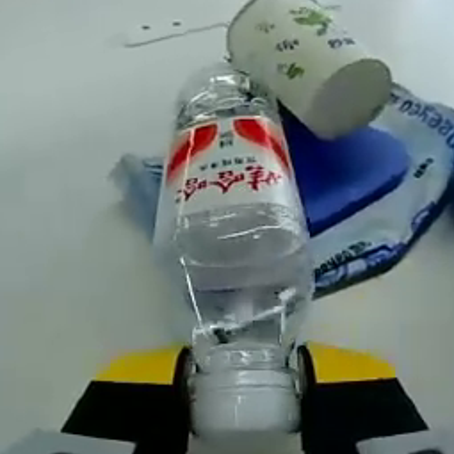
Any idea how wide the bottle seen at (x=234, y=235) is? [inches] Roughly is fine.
2 in
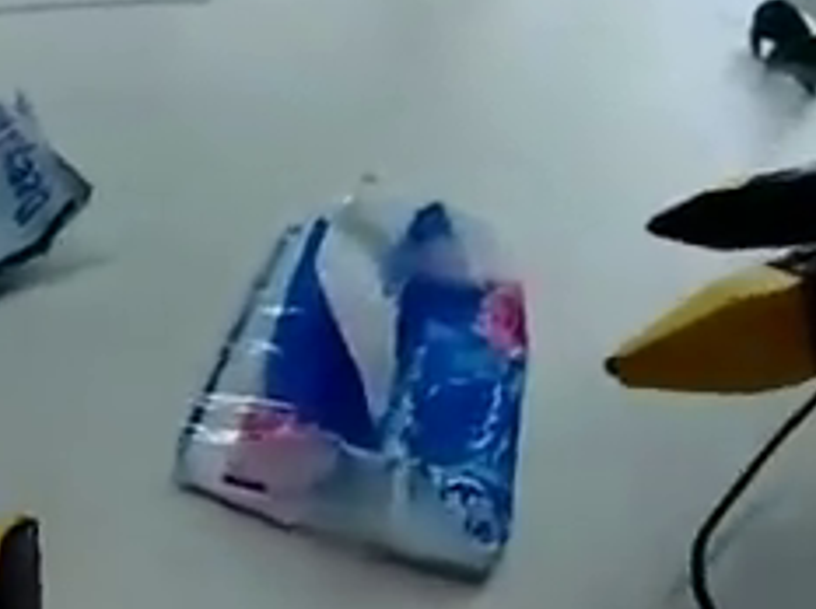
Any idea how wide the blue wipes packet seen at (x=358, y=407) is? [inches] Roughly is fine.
4 in
